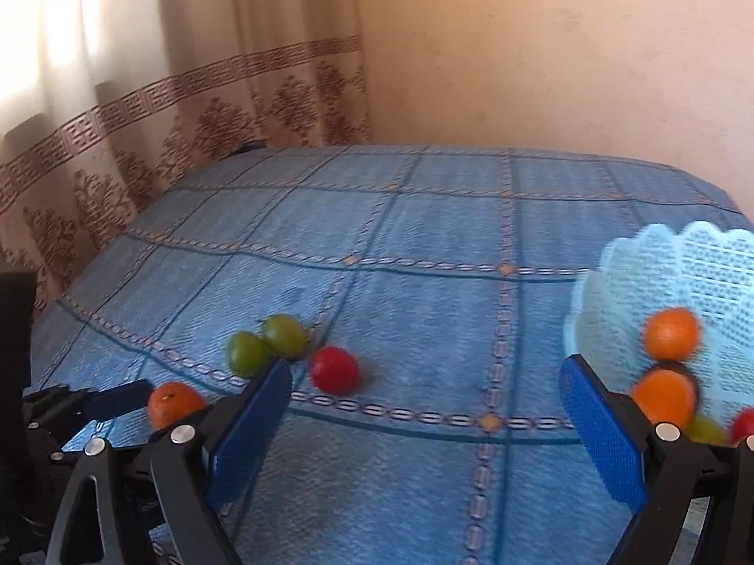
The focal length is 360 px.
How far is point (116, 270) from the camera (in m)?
0.29
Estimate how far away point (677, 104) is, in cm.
79.2
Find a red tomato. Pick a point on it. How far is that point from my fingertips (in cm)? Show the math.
Where the fingertips would meet: pixel (425, 360), depth ≈ 12.9 cm
Red tomato: pixel (334, 370), depth ≈ 18.6 cm
Forward = object depth - fingertip depth = 18.6 - 12.9 = 5.7 cm
Right of the fingertips ≈ -5.0 cm
Down from the fingertips ≈ 2.3 cm
Distance = sqrt(forward^2 + right^2 + down^2) = sqrt(5.7^2 + (-5.0)^2 + 2.3^2) = 7.9 cm
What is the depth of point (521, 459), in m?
0.16
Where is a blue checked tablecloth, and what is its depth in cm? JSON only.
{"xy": [426, 254], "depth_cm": 29.3}
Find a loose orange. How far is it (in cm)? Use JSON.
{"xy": [173, 403], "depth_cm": 15.5}
